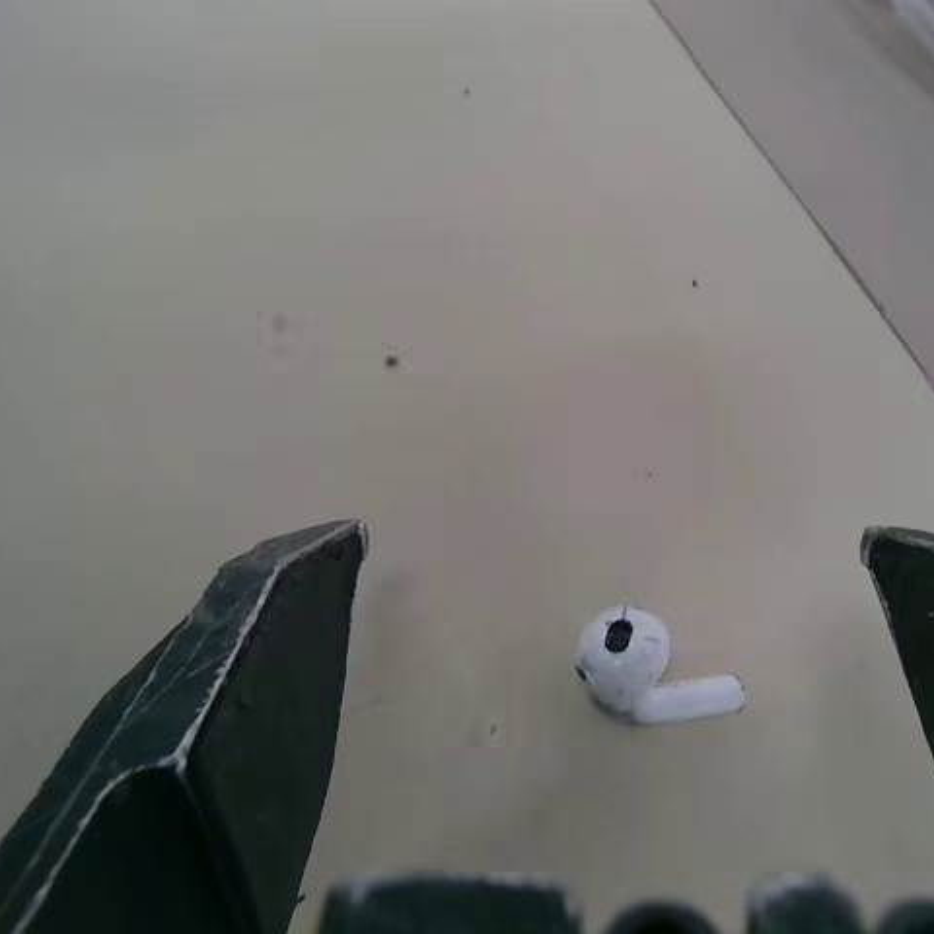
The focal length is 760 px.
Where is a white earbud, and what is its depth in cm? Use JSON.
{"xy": [627, 646], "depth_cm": 12.0}
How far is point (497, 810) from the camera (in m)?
0.103
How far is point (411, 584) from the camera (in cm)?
11.3
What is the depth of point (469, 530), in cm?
12.1
